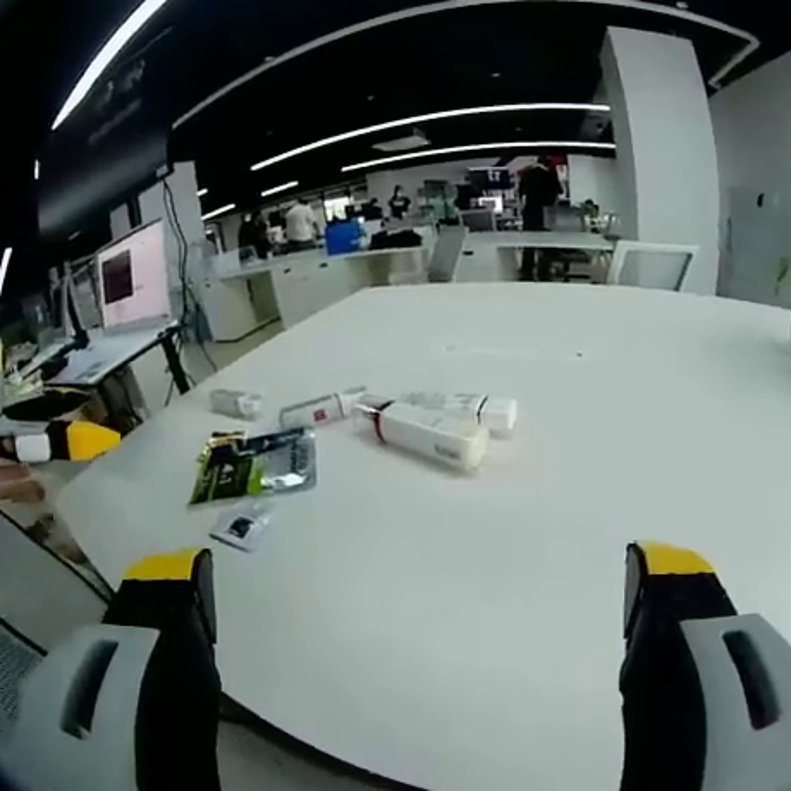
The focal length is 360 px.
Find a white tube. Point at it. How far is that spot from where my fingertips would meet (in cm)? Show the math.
Where the fingertips would meet: pixel (447, 538), depth ≈ 12.8 cm
White tube: pixel (453, 441), depth ≈ 35.3 cm
Forward = object depth − fingertip depth = 35.3 − 12.8 = 22.5 cm
Right of the fingertips ≈ 2.4 cm
Down from the fingertips ≈ -0.5 cm
Total distance = √(forward² + right² + down²) = √(22.5² + 2.4² + (-0.5)²) = 22.6 cm
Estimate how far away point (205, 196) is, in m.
4.74
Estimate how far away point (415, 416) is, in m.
0.39
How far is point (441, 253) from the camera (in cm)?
224.6
